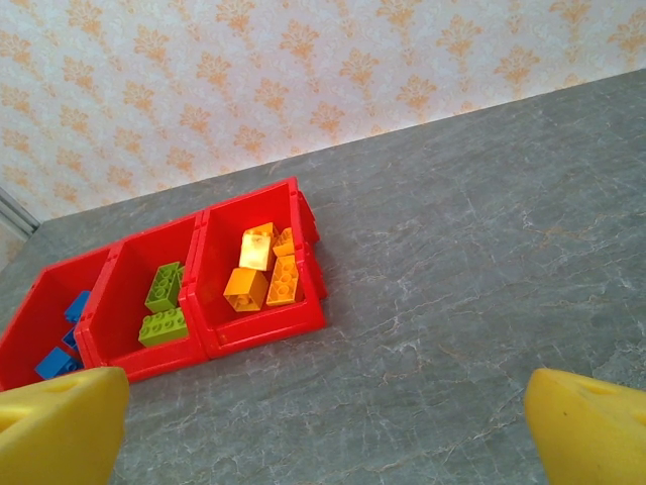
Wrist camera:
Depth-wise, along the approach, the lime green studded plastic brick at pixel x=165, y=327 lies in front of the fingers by 28.3 centimetres.
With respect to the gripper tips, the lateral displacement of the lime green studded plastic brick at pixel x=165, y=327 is 18.2 centimetres to the left.
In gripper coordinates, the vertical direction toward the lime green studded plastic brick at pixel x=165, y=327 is down.
